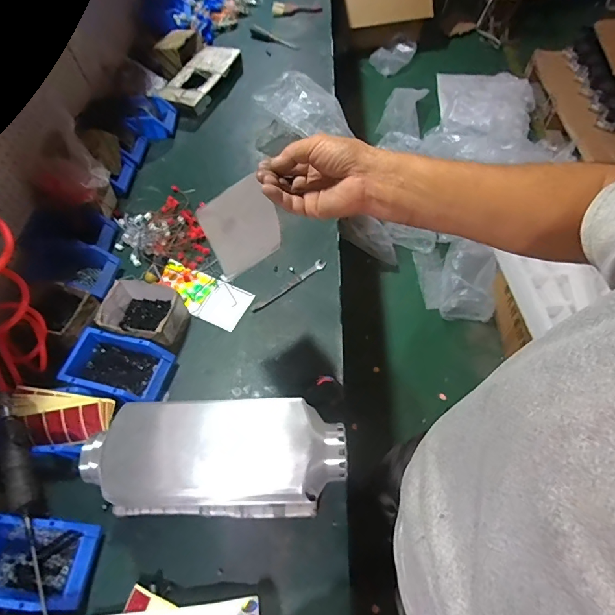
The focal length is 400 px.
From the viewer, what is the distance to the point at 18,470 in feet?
2.10

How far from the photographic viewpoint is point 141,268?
1004 mm

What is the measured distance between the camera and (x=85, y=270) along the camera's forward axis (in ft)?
3.16

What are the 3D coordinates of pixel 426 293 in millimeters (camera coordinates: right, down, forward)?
(514, -60, 1721)

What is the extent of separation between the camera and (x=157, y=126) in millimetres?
1202

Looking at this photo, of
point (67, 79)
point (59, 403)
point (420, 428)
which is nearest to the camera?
point (59, 403)

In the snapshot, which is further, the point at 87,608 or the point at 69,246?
the point at 69,246

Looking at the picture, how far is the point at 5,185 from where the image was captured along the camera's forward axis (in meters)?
0.90

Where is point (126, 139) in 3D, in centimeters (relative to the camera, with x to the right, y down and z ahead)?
(-53.5, -49.9, 118.0)

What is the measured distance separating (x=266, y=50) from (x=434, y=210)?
1447 millimetres

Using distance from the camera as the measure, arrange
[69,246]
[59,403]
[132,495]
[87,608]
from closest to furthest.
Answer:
1. [132,495]
2. [87,608]
3. [59,403]
4. [69,246]

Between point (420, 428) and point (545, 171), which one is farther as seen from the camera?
point (420, 428)

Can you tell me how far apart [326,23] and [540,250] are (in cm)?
153.4

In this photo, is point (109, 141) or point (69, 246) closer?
point (69, 246)

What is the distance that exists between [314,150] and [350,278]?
1327mm

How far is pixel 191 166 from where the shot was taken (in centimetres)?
117.8

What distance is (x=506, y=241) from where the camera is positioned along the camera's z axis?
39.7 cm

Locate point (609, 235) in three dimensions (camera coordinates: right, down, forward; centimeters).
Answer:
(22.1, -5.3, 29.2)

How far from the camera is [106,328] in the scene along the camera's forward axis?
2.601ft

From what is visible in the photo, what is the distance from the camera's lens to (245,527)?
0.66 m

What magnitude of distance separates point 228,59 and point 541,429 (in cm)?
153.1

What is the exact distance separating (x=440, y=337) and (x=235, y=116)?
3.628 ft

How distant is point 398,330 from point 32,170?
4.264 feet
